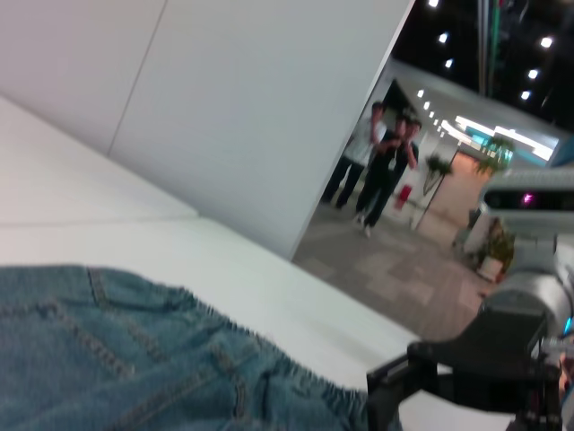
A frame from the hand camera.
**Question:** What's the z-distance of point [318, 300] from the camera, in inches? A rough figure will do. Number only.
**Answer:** 28

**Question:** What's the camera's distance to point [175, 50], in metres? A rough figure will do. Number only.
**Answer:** 0.95

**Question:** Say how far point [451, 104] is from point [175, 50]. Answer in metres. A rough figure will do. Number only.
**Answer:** 4.62

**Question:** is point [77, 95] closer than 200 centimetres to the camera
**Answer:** Yes

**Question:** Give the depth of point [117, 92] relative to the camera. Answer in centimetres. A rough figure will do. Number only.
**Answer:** 99

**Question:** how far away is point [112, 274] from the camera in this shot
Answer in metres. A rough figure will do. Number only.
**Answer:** 0.46

